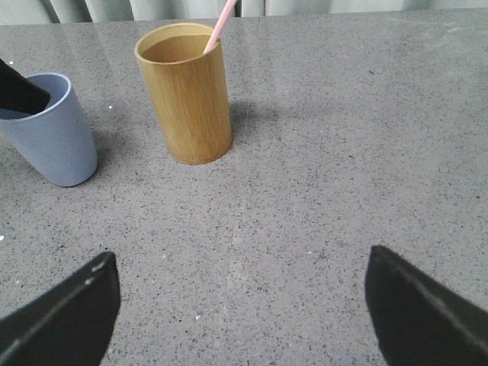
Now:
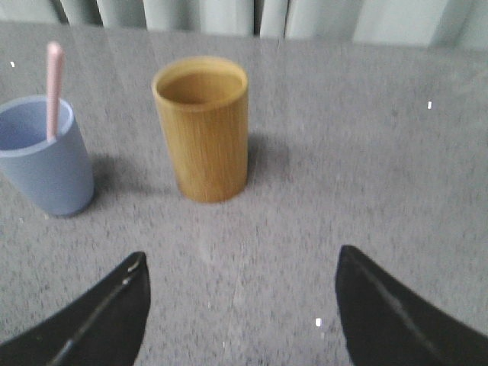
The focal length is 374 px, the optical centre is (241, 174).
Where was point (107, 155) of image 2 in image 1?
[107, 132]
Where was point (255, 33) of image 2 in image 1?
[237, 16]
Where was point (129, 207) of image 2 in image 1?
[131, 174]
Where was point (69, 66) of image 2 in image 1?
[63, 59]
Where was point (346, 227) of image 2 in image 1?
[331, 172]
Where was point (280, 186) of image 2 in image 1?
[269, 144]
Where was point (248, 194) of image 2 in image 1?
[239, 153]
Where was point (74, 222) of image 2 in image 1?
[82, 190]
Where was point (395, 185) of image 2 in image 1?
[374, 133]
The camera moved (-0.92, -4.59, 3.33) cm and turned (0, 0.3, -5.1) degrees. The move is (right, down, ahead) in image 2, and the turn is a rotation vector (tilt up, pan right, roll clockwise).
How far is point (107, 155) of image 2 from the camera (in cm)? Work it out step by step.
Match in image 1: (107, 132)
Lens distortion: small
Corrected for the turn = (107, 132) rotated by (0, -0.3, 5.1) degrees = (109, 120)
Shift in y = 120 - 155 = -35 px
Pixels from centre = 120 - 174 = -54 px
Depth = (focal length * move down - pixels from centre * move ahead) / shift = (374 * (-4.59) - (-54) * 3.33) / (-35) = (-1716.66 - (-179.82)) / (-35) = -1536.84 / (-35) = 43.9 cm
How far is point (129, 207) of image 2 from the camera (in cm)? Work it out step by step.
Match in image 1: (131, 174)
Lens distortion: small
Corrected for the turn = (131, 174) rotated by (0, -0.3, 5.1) degrees = (129, 164)
Shift in y = 164 - 207 = -43 px
Pixels from centre = 164 - 174 = -10 px
Depth = (focal length * move down - pixels from centre * move ahead) / shift = (374 * (-4.59) - (-10) * 3.33) / (-43) = (-1716.66 - (-33.3)) / (-43) = -1683.36 / (-43) = 39.1 cm
